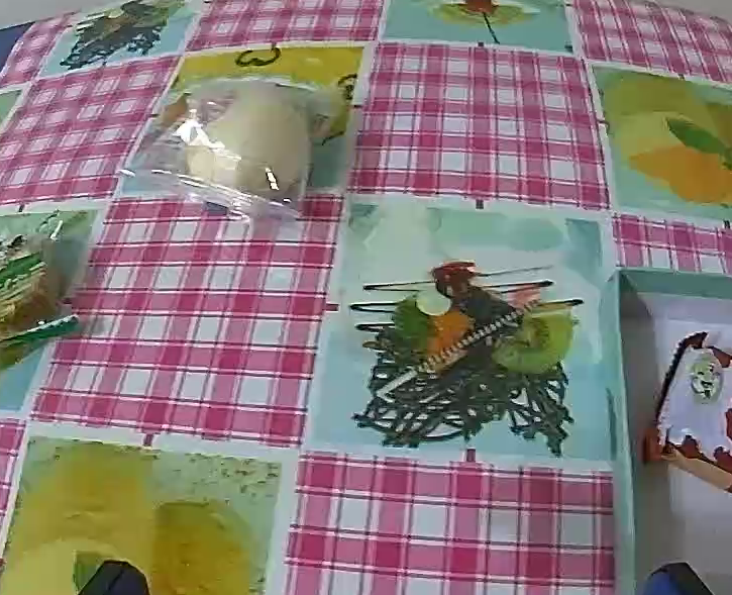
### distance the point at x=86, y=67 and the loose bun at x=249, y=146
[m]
0.22 metres

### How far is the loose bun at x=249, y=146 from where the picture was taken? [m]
0.25 metres

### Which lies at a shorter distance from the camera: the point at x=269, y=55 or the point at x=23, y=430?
The point at x=23, y=430

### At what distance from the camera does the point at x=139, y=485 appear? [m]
0.22 metres

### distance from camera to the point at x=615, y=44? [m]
0.35 metres

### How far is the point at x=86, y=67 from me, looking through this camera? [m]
0.39 metres

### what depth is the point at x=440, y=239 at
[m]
0.27 metres

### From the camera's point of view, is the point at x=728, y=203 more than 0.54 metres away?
No

